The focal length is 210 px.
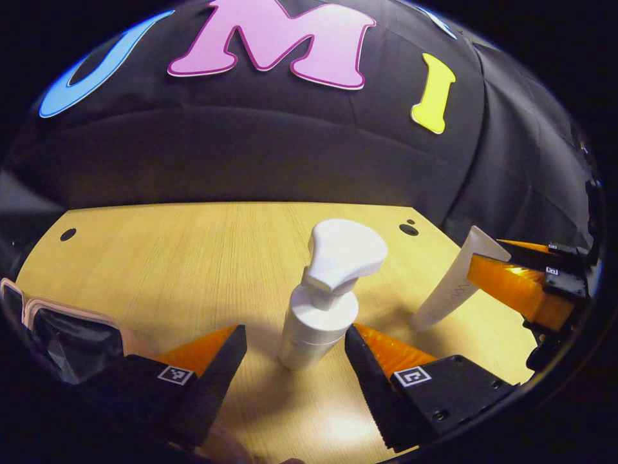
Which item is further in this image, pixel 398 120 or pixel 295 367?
pixel 398 120

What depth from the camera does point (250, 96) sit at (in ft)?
0.935

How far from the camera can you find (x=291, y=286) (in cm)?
30.2

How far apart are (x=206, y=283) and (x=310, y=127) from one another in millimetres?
368

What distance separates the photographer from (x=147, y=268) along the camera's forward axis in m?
0.265

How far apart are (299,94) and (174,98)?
232mm

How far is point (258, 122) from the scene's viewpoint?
13.05 inches

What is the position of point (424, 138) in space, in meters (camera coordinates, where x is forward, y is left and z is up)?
(0.430, -0.302, 0.278)

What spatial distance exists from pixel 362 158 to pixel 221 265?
15.49 inches

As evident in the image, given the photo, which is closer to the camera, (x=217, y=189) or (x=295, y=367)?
(x=295, y=367)

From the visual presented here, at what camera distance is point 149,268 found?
10.48 inches

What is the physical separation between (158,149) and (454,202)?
3.067 ft

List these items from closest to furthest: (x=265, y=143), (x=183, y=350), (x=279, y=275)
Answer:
(x=183, y=350)
(x=279, y=275)
(x=265, y=143)

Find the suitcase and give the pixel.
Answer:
(72, 328)

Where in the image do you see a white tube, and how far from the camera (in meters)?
(452,280), 0.194 meters

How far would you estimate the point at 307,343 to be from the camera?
0.390ft

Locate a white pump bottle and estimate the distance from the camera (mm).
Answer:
(324,303), 103 mm

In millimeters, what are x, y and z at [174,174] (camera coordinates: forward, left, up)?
(367, 289, 144)

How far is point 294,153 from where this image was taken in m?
0.405

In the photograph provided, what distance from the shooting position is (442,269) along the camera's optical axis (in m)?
0.391

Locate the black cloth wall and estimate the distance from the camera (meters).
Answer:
(271,154), 0.395 meters

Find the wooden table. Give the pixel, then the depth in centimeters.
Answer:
[176, 258], 30.2 centimeters
